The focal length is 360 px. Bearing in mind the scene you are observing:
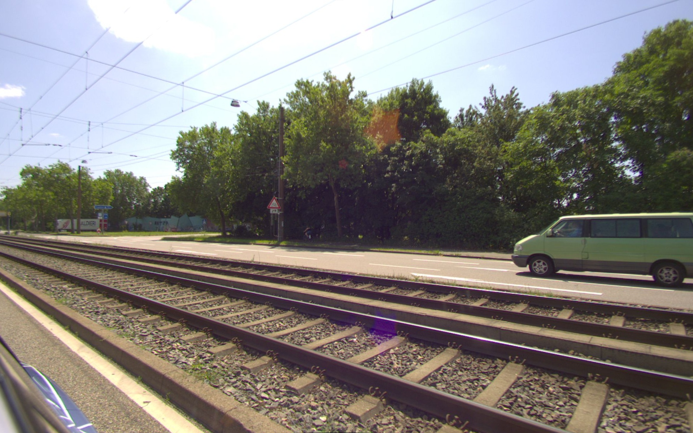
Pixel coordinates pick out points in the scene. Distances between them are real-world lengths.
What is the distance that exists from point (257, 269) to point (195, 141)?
40555 millimetres

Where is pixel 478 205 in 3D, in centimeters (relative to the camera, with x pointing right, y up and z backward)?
(872, 58, -2290)

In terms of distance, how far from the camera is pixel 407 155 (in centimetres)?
2646

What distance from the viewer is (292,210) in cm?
4210

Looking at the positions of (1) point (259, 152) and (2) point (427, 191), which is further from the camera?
(1) point (259, 152)

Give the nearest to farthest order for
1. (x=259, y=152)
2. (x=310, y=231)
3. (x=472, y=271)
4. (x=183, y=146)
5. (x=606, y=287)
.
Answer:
(x=606, y=287) → (x=472, y=271) → (x=310, y=231) → (x=259, y=152) → (x=183, y=146)

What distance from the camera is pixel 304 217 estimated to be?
37.4 metres

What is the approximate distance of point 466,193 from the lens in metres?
23.7

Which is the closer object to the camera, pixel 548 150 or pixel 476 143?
pixel 548 150

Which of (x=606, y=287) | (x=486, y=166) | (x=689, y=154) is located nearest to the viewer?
(x=606, y=287)

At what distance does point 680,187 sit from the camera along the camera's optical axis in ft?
51.0

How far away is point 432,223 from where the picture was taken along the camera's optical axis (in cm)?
2555

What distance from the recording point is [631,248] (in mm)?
9544

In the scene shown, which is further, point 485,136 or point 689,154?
point 485,136

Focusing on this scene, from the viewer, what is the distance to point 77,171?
67.2m

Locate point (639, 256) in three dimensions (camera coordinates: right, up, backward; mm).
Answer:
(7800, -1049, -9416)

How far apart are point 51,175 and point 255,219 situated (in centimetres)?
4055

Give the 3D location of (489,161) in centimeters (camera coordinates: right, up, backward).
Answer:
(962, 340, -2338)

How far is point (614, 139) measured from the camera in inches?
723

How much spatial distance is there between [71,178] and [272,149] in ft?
154

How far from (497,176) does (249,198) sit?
98.3ft

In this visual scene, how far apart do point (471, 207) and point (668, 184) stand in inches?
377

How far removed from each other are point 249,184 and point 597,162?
105ft
